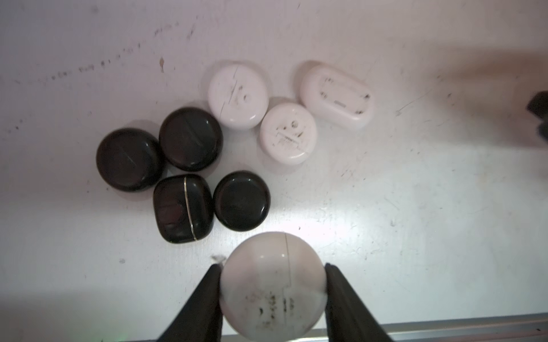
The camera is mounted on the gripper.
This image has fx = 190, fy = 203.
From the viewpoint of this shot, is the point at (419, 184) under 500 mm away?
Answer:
yes
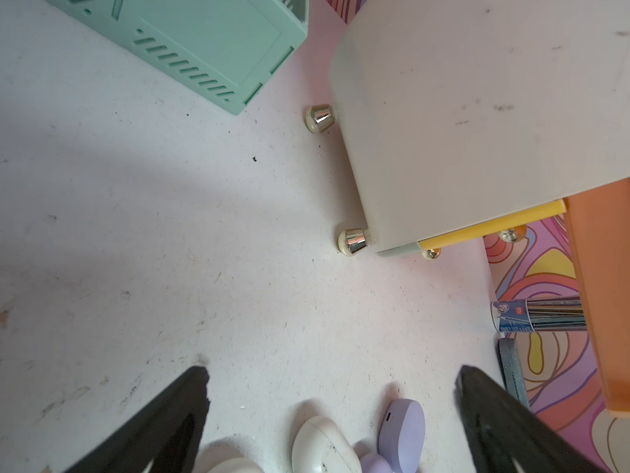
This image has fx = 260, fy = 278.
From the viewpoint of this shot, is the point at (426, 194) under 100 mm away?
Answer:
no
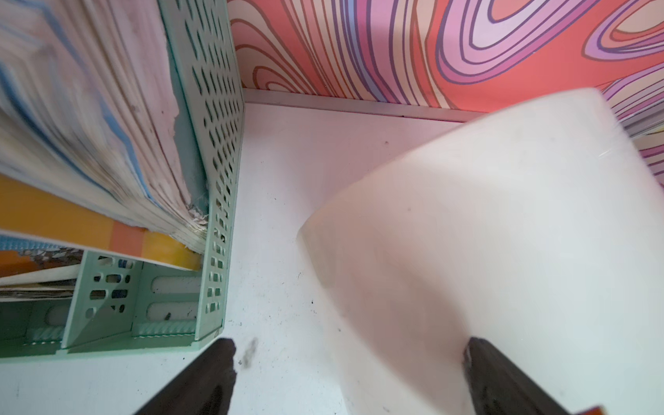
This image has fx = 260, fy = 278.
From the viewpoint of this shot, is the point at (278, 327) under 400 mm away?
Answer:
yes
